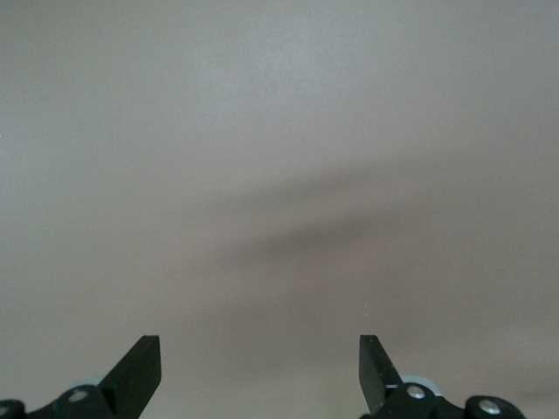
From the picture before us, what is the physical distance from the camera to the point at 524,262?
0.528m

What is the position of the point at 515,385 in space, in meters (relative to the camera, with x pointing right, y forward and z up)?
(0.408, 0.587, -0.301)

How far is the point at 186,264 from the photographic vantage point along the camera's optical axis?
1.784ft

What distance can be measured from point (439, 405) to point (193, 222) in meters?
0.465

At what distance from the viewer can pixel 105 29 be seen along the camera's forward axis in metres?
0.454

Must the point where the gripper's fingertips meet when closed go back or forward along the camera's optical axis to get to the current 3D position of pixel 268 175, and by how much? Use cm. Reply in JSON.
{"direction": "forward", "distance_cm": 33.8}

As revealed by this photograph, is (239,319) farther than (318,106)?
Yes

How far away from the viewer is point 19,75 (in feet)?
1.552

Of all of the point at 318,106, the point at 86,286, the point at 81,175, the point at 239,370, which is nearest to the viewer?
the point at 318,106

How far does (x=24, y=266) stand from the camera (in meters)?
0.552

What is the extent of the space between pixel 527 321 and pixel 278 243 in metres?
0.433

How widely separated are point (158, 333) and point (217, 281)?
5.74 inches

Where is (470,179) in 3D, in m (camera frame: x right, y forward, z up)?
(0.277, 0.496, 0.050)

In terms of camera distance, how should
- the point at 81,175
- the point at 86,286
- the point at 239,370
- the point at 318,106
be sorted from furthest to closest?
the point at 239,370 > the point at 86,286 > the point at 81,175 > the point at 318,106

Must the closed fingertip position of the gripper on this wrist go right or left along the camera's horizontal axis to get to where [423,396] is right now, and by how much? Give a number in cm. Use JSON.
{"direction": "right", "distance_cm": 5.2}

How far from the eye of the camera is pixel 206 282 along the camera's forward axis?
55.2 cm

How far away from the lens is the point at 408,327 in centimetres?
56.4

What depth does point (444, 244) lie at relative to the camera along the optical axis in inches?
20.63

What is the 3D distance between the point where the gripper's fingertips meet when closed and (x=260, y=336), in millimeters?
438

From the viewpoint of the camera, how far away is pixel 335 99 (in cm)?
47.1

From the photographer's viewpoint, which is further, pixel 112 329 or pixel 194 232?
pixel 112 329

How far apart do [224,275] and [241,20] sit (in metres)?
0.373

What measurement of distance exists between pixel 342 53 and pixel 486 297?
442mm

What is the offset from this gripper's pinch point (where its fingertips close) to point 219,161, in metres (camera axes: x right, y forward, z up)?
(-0.082, 0.334, 0.139)

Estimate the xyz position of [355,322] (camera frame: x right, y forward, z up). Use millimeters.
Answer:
(121, 564, -182)

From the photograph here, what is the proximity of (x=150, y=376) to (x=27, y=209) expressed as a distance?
52.2cm

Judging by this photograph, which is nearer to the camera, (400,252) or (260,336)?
(400,252)
